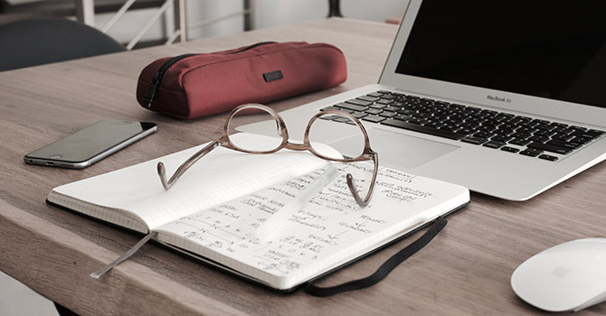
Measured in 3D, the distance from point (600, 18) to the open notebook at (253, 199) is 0.443 meters.
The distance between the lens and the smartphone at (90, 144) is 0.929 meters.
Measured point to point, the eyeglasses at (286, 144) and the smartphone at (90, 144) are 0.202 meters apart.
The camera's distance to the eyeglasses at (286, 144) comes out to 0.851 meters.
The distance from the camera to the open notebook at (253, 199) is 0.768 meters.
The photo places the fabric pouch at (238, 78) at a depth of 1.060 meters.
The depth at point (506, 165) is 0.855 meters.
